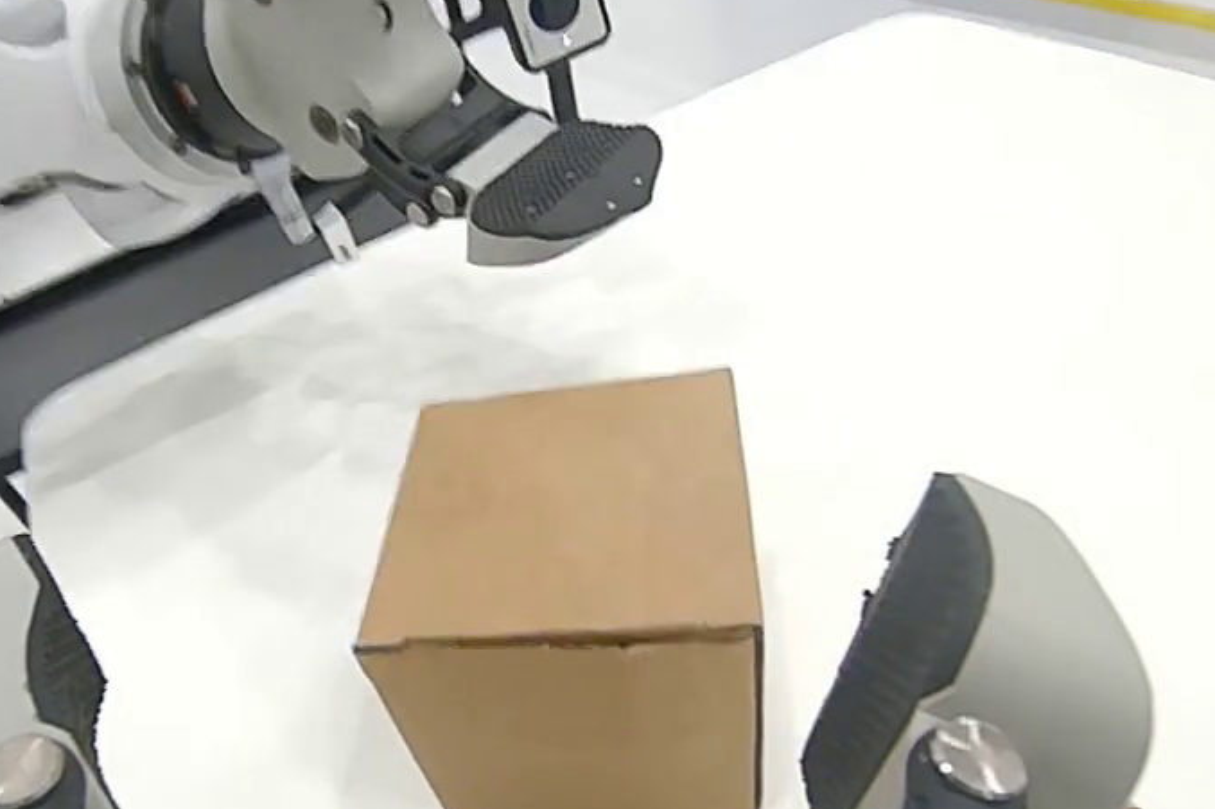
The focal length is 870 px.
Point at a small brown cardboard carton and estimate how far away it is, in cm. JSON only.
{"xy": [562, 603], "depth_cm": 16.9}
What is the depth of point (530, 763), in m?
0.20
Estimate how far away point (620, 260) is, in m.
0.41
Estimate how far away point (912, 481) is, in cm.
28.1
